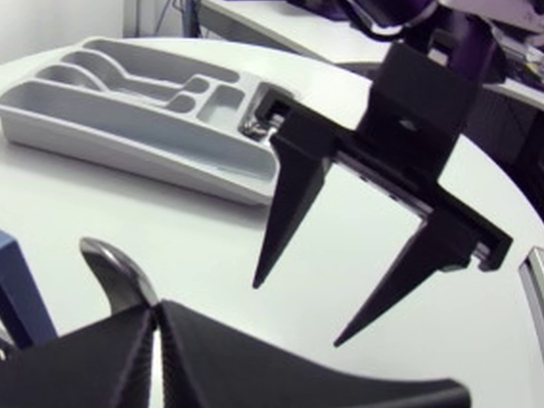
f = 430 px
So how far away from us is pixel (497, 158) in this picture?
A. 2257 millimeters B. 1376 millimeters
A
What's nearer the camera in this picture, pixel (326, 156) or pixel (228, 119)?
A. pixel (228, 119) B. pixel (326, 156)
B
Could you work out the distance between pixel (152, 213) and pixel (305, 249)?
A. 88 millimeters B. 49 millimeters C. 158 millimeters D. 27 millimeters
C
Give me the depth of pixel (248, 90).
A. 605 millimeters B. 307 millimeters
A
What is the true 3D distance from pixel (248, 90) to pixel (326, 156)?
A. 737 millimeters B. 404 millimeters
B
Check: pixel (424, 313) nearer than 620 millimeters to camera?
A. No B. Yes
B
